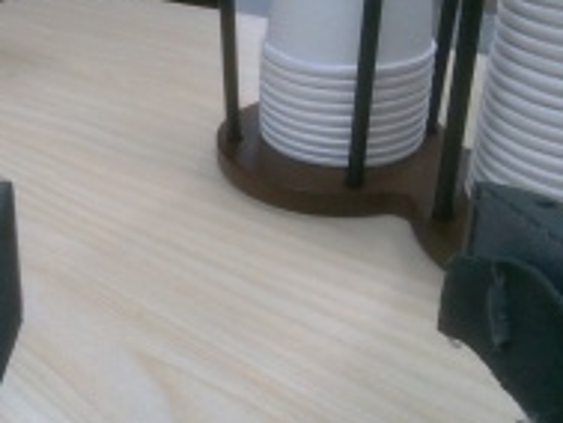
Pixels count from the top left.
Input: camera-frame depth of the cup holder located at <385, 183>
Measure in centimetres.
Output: 27.2
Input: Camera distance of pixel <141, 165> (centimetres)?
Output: 30.6
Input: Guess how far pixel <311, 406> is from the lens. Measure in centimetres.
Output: 18.9
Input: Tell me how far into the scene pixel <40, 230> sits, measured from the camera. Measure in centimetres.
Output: 25.7
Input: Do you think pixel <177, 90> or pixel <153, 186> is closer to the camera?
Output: pixel <153, 186>
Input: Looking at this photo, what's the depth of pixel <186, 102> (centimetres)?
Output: 37.2
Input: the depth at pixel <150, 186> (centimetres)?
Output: 29.0
